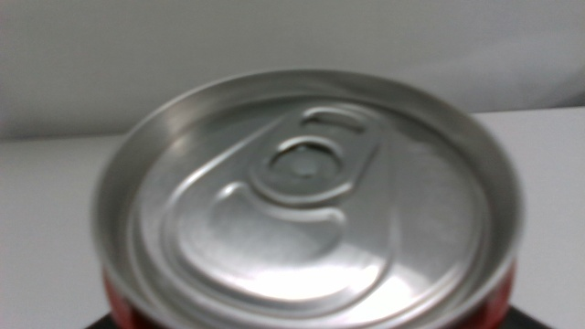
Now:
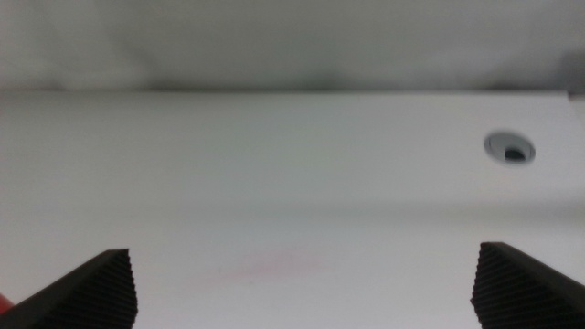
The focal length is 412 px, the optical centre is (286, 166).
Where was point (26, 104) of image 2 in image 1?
out of view
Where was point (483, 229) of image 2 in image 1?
out of view
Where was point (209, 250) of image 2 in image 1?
out of view
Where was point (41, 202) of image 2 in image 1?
out of view
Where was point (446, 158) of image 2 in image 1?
[558, 236]
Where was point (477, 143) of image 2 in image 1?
out of view
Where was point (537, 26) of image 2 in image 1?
out of view
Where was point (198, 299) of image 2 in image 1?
out of view
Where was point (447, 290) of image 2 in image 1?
out of view
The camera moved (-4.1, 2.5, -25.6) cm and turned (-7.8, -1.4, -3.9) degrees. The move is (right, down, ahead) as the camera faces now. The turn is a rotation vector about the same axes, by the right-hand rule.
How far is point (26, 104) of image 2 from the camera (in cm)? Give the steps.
Same point in image 1: out of view, so can't triangulate
Depth ~ 56.1 cm
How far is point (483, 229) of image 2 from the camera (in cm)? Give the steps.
Same point in image 1: out of view, so can't triangulate
Depth ~ 39.3 cm
